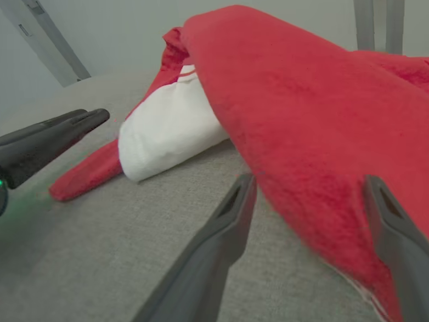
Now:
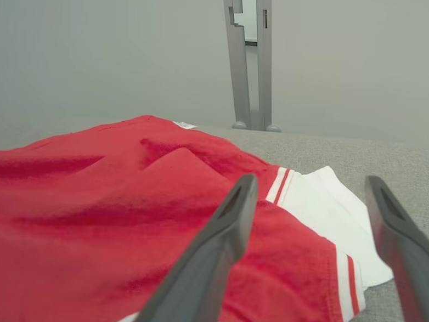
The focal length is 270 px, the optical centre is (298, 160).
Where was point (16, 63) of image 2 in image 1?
[144, 26]
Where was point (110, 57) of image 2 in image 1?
[222, 2]
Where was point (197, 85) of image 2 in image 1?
[311, 19]
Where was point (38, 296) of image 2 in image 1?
hidden
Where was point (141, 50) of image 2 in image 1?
out of view
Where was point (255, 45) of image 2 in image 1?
out of view
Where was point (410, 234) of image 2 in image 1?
on the gripper
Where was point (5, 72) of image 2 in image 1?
[136, 36]
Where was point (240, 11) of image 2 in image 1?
out of view
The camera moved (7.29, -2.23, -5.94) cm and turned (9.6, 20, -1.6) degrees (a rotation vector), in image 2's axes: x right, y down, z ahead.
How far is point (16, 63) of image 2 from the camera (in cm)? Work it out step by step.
Match in image 1: (144, 26)
Lens distortion: too large to triangulate
Depth by eye ≈ 63.1 cm
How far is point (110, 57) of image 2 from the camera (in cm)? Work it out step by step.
Match in image 1: (222, 2)
Lens distortion: too large to triangulate
Depth by eye ≈ 61.2 cm
